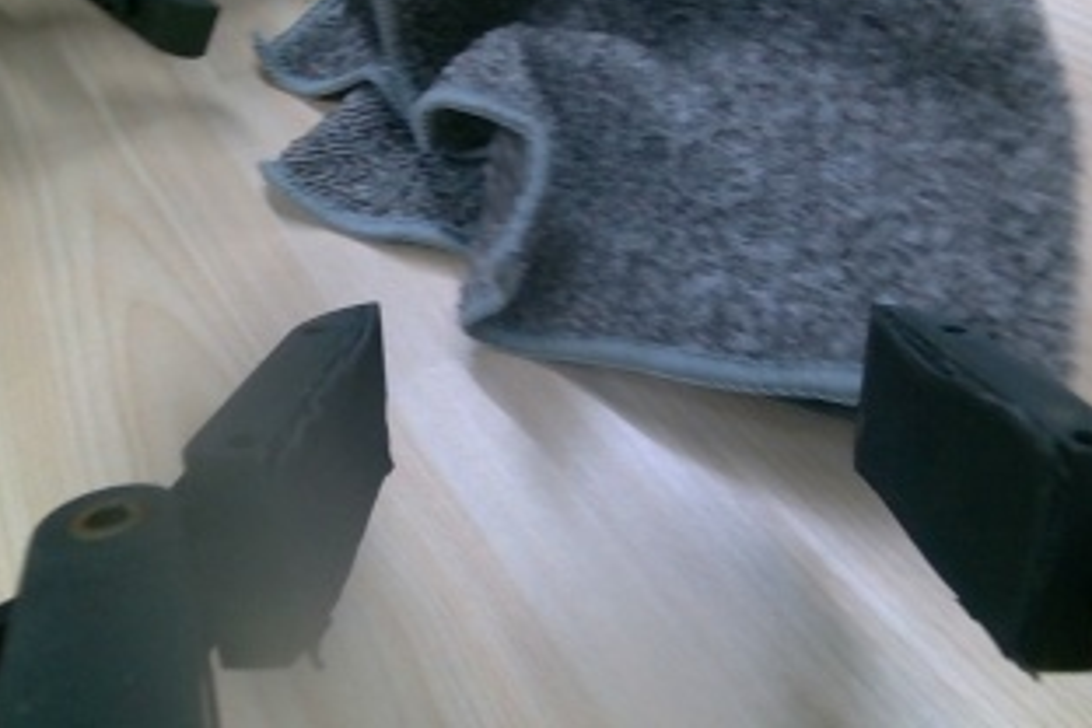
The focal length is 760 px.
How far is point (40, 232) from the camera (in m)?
0.21
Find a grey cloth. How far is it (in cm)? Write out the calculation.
Position in the image: (701, 96)
Edge pixels: (292, 145), (1069, 145)
Span in the image = 1069 - 292 = 777 px
Real span: about 17.2 cm
Distance = focal length * real span / span in the image = 760 * 17.2 / 777 = 16.8 cm
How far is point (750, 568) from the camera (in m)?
0.13
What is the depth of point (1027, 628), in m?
0.07
